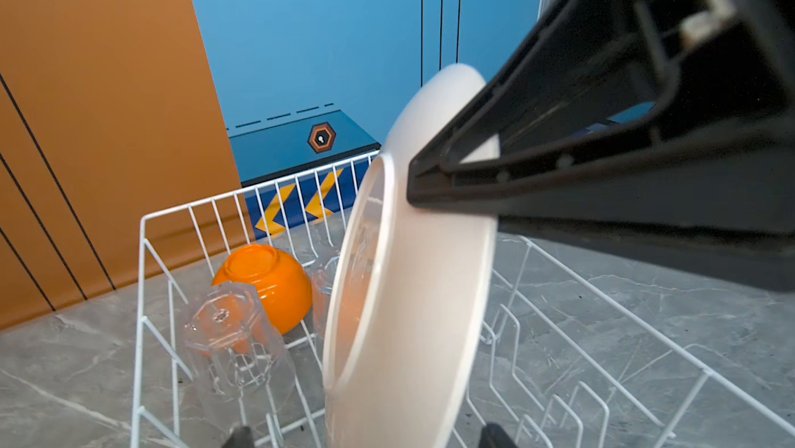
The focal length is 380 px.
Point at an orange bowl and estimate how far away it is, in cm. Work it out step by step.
Pixel: (259, 266)
Edges: (230, 254), (308, 310)
Apparent span = sqrt((308 - 230)**2 + (310 - 254)**2) = 96 px
True span ~ 10.1 cm
Depth = focal length * true span / apparent span = 380 * 10.1 / 96 = 40.0 cm
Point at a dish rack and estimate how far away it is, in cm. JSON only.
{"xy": [616, 411], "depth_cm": 33.5}
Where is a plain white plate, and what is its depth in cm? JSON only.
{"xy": [414, 268], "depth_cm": 11.1}
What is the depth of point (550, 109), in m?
0.100
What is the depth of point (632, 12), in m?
0.080
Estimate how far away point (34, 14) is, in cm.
38.5
